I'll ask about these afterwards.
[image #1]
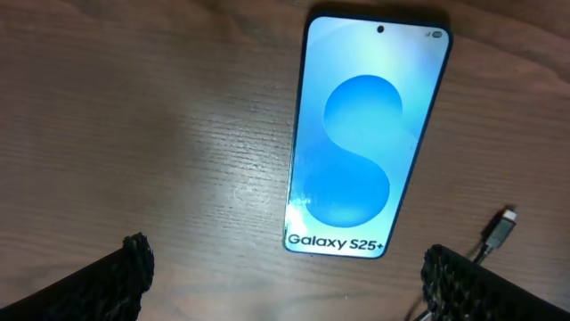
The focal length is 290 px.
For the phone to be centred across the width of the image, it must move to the left.
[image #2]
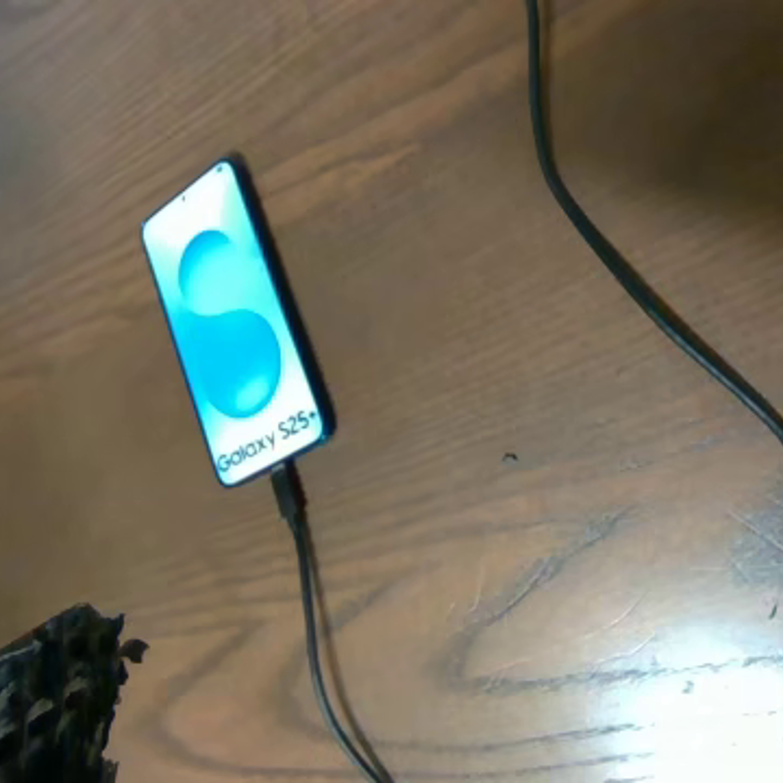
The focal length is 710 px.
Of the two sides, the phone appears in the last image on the left.
